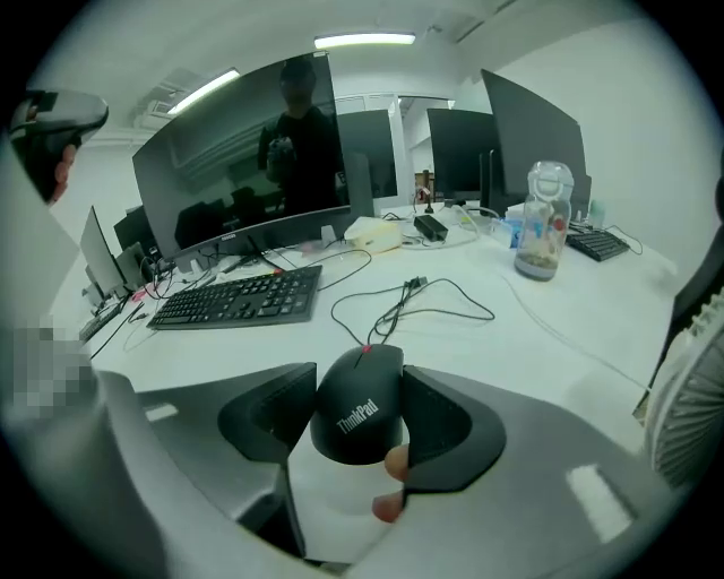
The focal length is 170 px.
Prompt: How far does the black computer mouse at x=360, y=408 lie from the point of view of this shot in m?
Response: 0.074

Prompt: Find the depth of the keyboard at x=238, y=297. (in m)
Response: 0.252

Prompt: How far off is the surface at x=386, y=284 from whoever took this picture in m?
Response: 0.271

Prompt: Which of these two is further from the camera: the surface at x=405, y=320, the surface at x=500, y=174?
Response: surface at x=500, y=174

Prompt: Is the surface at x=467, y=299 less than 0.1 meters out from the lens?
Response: No.

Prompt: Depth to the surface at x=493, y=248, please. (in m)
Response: 0.333

